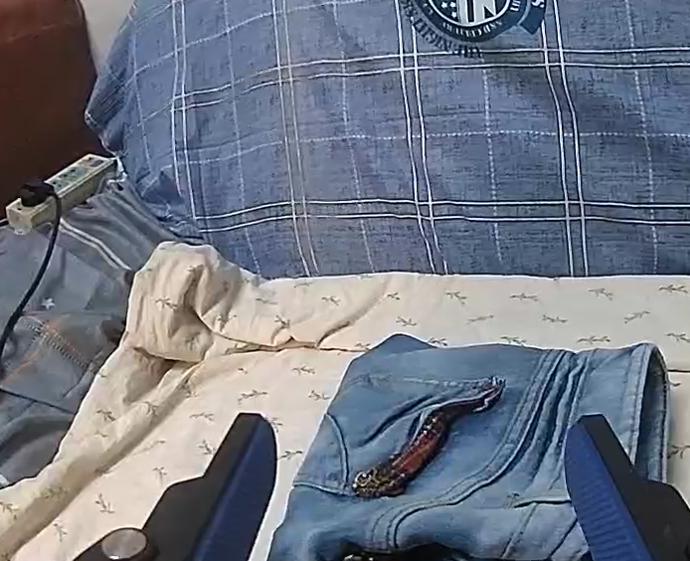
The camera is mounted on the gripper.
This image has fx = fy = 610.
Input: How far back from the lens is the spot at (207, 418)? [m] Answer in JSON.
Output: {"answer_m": 0.529}
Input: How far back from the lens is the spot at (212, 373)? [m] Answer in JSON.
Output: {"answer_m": 0.591}
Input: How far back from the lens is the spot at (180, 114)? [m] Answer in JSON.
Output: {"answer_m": 0.731}
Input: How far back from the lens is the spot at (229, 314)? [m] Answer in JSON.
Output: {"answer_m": 0.641}
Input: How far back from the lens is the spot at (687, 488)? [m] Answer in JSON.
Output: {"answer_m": 0.317}
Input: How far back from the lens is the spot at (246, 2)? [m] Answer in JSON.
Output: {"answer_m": 0.683}
